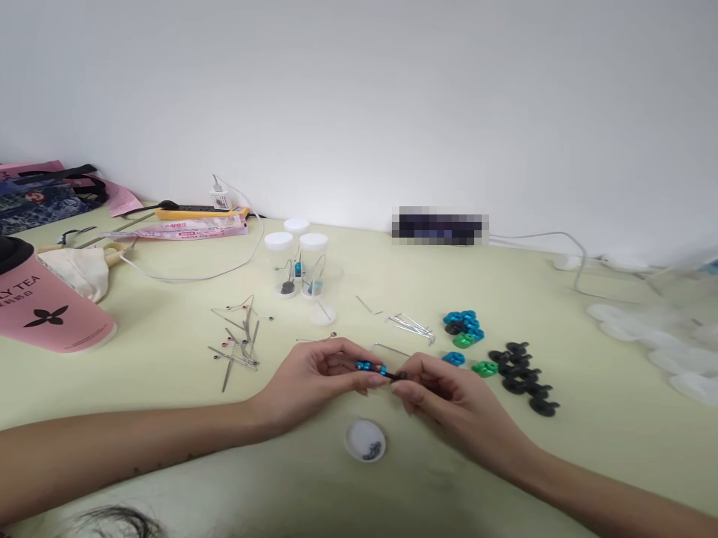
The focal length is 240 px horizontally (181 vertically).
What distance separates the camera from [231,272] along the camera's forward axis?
0.371 meters

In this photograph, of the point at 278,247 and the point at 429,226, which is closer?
the point at 278,247

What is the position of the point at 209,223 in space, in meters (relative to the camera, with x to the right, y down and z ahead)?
(-0.312, -0.128, 0.441)

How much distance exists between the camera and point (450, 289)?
41.8 cm

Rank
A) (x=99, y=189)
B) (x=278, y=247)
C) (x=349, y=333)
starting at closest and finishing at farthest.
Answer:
(x=278, y=247)
(x=349, y=333)
(x=99, y=189)

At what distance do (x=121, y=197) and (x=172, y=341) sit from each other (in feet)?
2.019

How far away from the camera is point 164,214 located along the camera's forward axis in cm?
46.7

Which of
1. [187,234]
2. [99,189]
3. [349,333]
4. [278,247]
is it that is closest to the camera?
[278,247]

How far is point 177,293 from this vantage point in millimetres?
315

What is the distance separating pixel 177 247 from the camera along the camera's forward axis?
409 mm

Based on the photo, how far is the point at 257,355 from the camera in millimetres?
264

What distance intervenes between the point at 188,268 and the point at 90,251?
16.1cm

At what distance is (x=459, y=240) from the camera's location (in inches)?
23.46

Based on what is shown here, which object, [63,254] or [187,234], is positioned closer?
[63,254]

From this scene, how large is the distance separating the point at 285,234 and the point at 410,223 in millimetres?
375

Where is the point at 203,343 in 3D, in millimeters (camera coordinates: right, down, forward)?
(-189, 123, 259)

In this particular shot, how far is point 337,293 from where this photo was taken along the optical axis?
1.210ft

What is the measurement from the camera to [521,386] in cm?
29.1

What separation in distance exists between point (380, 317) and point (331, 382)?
15.7cm

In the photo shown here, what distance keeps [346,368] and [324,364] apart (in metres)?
0.022

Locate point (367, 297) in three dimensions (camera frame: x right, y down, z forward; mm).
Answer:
(11, 58, 373)

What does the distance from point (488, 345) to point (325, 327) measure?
20.2 cm

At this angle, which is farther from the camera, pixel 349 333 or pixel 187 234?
pixel 187 234
